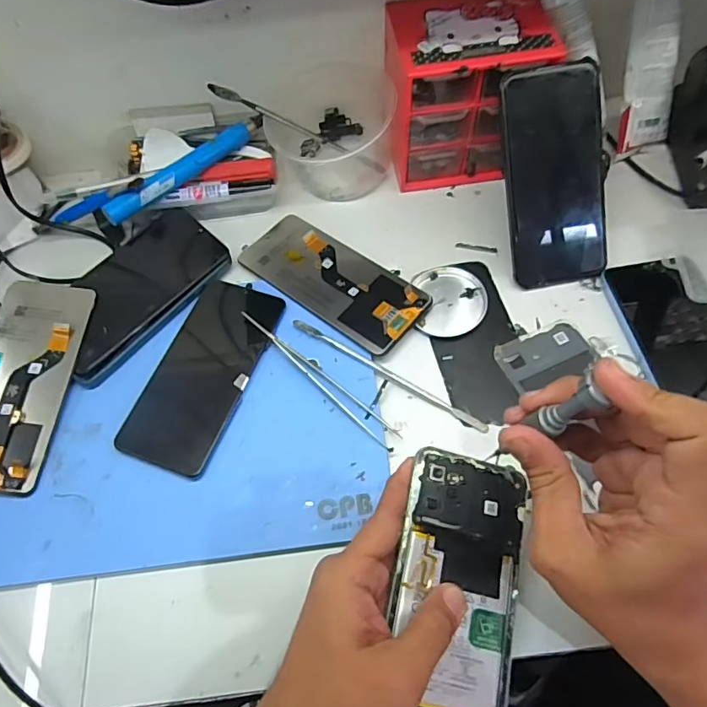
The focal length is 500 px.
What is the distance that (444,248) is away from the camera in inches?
17.90

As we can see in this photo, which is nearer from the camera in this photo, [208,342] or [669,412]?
[669,412]

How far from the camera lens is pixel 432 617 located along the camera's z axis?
0.27 metres

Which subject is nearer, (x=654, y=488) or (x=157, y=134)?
(x=654, y=488)

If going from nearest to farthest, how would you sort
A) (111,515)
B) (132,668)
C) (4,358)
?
(132,668)
(111,515)
(4,358)

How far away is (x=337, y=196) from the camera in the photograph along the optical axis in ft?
1.59

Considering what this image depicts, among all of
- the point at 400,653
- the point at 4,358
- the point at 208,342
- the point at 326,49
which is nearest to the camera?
the point at 400,653

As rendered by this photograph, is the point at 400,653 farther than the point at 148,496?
No

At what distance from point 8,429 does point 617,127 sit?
58.4 cm

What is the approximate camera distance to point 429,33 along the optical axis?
0.41m

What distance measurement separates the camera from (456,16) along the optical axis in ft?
1.37

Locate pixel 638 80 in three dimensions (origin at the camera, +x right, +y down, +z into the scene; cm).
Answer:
(25.5, -24.5, 46.0)

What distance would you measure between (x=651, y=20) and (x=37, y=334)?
576 mm

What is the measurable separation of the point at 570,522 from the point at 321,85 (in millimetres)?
444

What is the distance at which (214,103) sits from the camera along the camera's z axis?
490 millimetres

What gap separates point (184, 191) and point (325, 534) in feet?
1.05

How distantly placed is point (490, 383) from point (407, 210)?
0.19 metres

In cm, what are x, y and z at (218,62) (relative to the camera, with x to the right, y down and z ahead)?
(-12.4, -26.6, 46.0)

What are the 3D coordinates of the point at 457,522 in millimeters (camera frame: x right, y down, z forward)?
(64, 104, 311)

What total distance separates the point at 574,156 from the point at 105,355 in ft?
1.32

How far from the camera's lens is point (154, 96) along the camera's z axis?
0.48 metres

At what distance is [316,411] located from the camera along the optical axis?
374 mm

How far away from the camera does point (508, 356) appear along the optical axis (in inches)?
15.65
